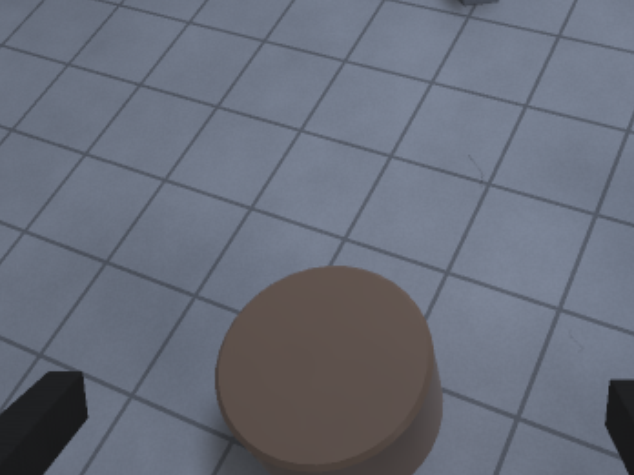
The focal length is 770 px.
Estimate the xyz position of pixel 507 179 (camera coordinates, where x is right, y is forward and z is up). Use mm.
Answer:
(53, 212, 16)

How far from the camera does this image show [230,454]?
7.34 inches

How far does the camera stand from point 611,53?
229 mm

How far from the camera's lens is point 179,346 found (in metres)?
0.206

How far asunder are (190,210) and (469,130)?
0.277 feet

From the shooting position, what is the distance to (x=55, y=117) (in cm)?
26.2

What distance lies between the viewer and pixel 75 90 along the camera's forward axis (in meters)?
0.267

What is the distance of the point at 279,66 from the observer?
25.4 cm

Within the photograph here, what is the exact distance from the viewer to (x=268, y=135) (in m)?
0.239

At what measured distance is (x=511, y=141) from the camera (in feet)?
0.719

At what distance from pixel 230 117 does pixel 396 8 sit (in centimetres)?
6.7

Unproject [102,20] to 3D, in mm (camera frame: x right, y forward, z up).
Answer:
(-75, 284, 76)
